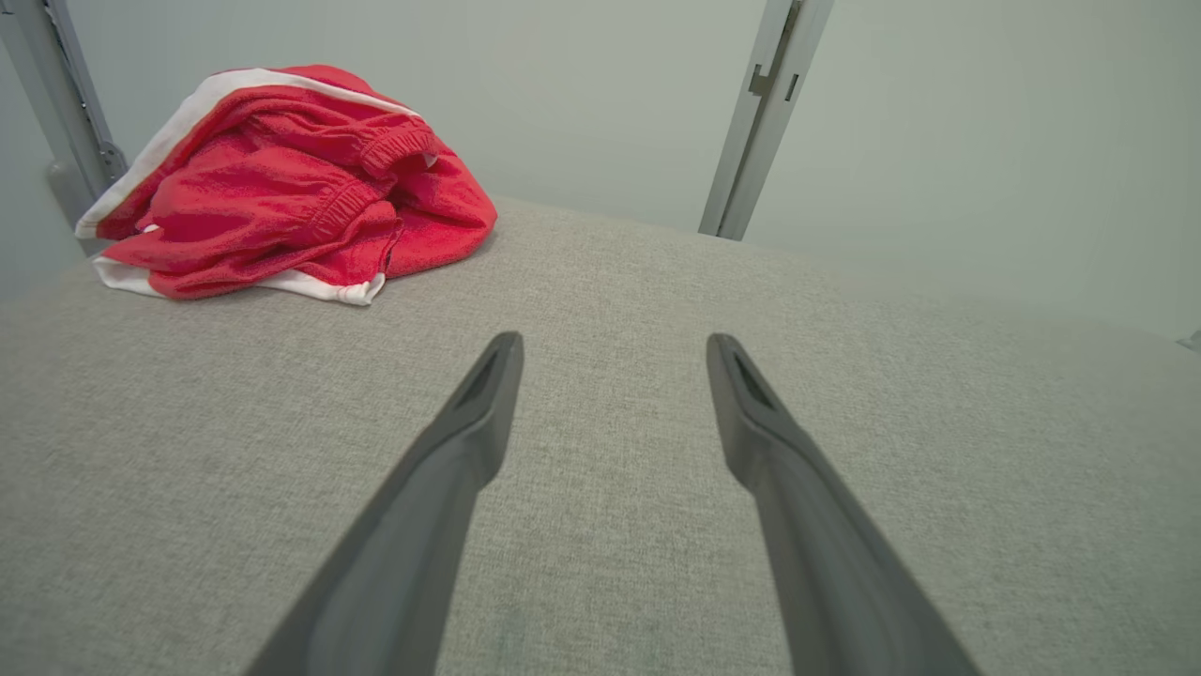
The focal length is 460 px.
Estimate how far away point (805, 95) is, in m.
0.631
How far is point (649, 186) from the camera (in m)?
0.715
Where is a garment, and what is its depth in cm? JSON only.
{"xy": [297, 191], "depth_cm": 26.4}
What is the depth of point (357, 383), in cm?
22.1
